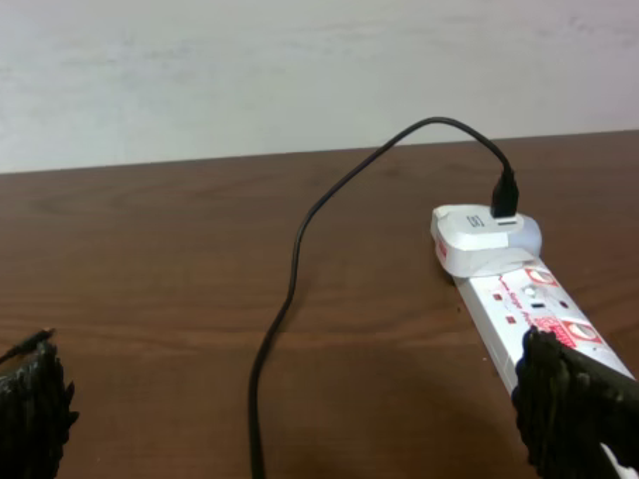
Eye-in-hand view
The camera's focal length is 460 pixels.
### how far is the white adapter at (487, 245) away from the gripper tips
It's 273mm.

